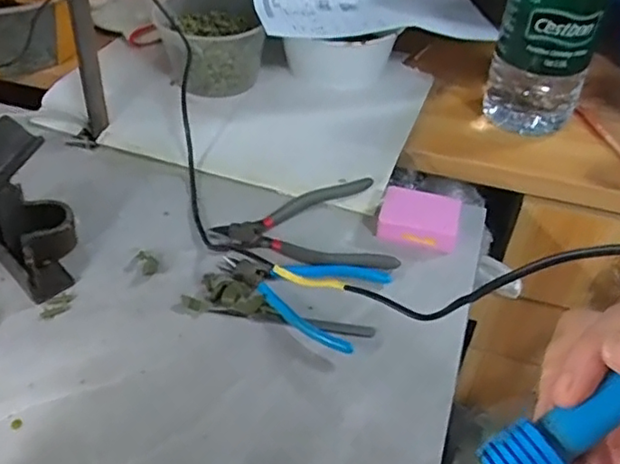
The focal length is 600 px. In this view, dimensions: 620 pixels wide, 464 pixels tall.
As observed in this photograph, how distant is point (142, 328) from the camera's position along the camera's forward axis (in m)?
0.51

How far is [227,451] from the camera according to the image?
43.1 cm

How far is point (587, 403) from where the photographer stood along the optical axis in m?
0.22

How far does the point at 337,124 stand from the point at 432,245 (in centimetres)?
25.6

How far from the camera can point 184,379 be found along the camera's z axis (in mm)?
473

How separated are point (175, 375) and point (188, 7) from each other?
22.65 inches

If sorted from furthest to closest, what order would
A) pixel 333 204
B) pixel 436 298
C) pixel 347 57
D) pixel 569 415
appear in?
1. pixel 347 57
2. pixel 333 204
3. pixel 436 298
4. pixel 569 415

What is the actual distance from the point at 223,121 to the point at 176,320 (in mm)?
304

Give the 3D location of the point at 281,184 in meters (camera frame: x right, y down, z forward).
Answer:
(-0.031, -0.052, 0.660)

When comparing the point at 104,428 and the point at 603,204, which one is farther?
the point at 603,204

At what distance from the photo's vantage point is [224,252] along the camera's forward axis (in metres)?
0.57

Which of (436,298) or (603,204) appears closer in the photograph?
(436,298)

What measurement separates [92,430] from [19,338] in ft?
0.38

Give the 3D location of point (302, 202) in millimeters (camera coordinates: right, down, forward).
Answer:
(-8, -31, 639)

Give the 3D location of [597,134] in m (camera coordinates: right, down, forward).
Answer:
(0.357, -0.122, 0.750)

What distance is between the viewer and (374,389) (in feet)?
1.52

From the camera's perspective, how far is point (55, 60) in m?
0.80

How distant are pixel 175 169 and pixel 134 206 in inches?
2.65

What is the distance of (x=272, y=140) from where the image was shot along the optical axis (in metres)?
0.72

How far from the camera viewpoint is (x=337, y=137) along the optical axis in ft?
2.42

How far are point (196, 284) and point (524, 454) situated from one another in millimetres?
376

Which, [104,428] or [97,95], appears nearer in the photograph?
[104,428]

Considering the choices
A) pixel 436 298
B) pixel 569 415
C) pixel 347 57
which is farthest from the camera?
pixel 347 57
